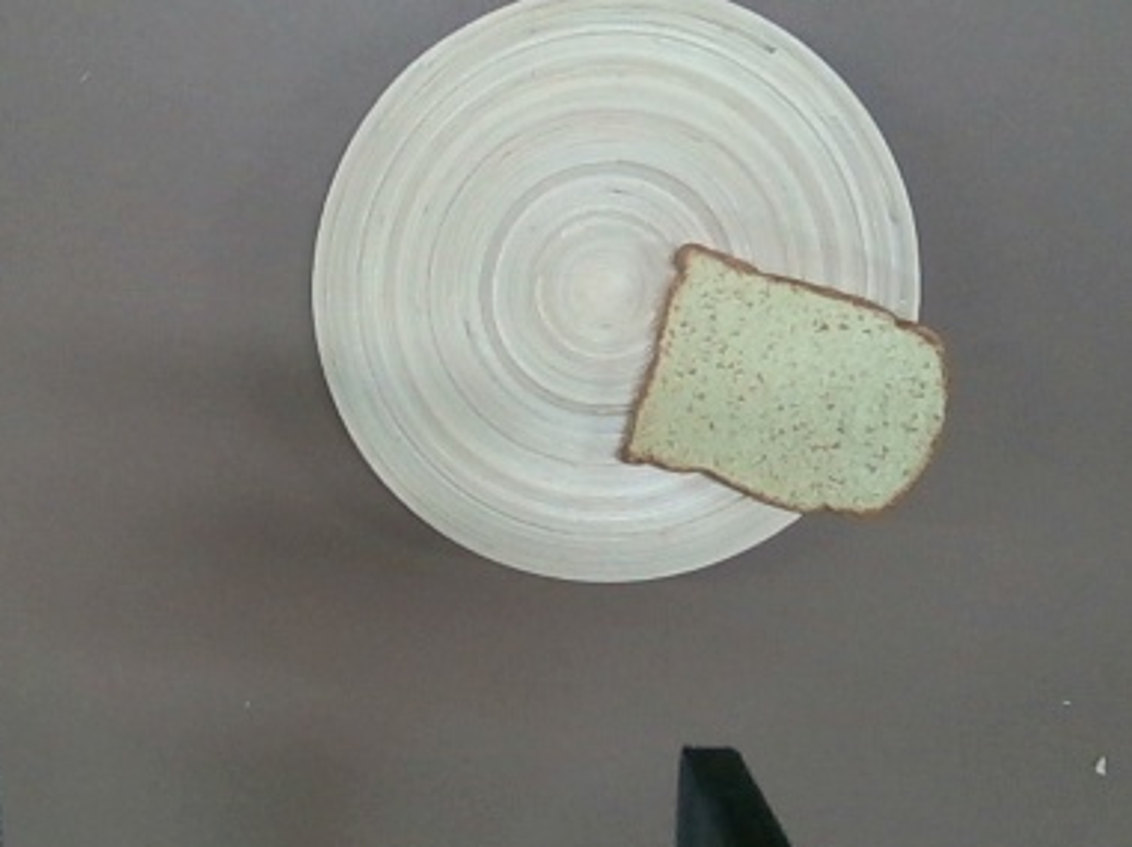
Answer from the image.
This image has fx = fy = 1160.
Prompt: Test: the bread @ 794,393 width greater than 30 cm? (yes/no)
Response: no

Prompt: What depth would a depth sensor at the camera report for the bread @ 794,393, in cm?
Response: 55.9 cm

